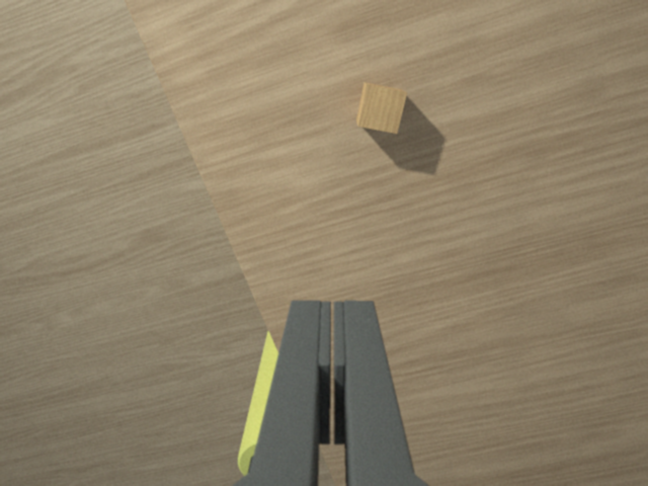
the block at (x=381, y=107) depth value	0.347 m
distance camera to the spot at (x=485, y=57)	0.361 m
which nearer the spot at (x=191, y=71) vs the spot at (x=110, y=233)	the spot at (x=191, y=71)
